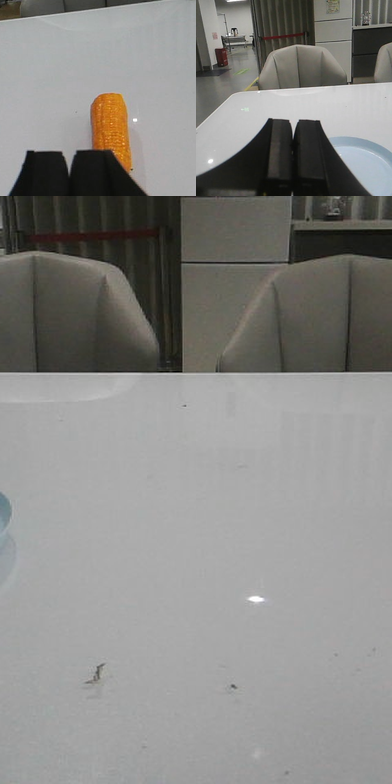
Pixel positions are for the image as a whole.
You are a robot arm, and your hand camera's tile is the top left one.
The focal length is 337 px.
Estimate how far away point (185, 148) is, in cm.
36.9
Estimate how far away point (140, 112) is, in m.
0.439
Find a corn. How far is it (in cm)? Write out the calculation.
Pixel: (111, 127)
Opposite edges: (91, 135), (129, 132)
Apparent span = √((129 − 91)² + (135 − 132)²) = 38 px
Physical span ≈ 4.0 cm
Distance from the camera = focal length × physical span ÷ apparent span = 337 × 4.0 ÷ 38 = 35.5 cm
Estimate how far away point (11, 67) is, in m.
0.622
